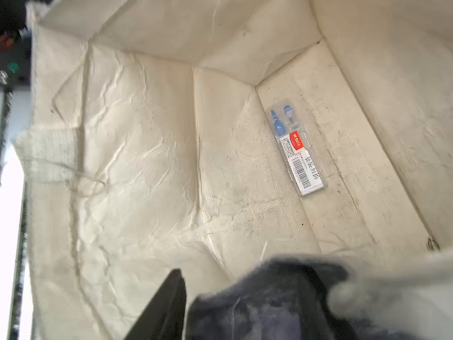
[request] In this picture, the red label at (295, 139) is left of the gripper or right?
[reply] Right.
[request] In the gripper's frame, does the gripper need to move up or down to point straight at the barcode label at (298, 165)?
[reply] Down.
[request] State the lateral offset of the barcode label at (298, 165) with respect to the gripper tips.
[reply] 6.7 cm right.
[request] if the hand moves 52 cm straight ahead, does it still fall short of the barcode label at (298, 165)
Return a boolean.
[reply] False
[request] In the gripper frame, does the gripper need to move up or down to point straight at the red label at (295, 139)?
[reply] Down.
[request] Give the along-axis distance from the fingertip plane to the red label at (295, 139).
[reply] Around 24.7 cm.
